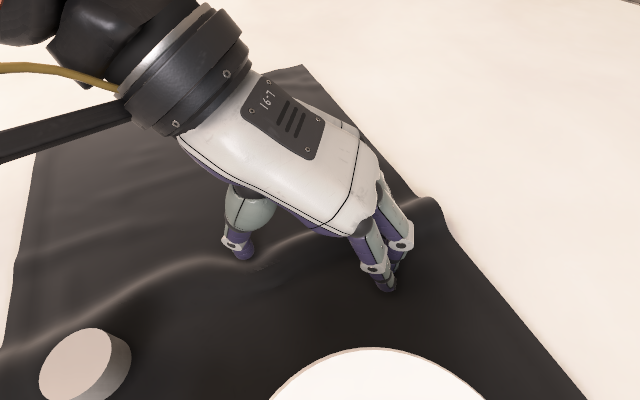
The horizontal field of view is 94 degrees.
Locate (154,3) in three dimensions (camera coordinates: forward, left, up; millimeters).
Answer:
(112, 62, 73)

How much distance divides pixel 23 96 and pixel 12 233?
25.4 cm

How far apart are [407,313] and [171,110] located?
0.647 ft

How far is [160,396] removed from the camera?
0.617 ft

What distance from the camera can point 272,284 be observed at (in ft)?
0.751

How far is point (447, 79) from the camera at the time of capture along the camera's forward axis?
0.425 m

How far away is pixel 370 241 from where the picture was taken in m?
0.162

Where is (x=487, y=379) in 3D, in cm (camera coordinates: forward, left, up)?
(19.2, -10.8, -11.5)

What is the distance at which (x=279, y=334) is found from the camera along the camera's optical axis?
0.690 ft

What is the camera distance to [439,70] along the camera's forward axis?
0.440 metres

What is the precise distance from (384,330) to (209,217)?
17.7 cm

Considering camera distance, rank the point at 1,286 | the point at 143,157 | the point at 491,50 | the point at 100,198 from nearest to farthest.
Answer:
the point at 1,286
the point at 100,198
the point at 143,157
the point at 491,50

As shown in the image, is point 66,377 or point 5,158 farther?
point 66,377

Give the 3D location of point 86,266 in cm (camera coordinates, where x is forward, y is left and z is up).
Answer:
(24.4, 19.1, -5.4)

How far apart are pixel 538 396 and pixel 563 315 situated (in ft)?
0.218

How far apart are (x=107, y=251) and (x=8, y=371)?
0.093 m

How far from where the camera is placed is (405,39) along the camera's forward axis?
505mm

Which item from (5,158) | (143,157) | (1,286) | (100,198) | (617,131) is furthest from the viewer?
(617,131)

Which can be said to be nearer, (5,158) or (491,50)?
(5,158)

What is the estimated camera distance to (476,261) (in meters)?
0.248

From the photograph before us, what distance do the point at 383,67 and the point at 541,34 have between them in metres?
0.303

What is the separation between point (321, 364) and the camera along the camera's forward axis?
0.122 metres

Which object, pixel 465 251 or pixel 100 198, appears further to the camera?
pixel 100 198
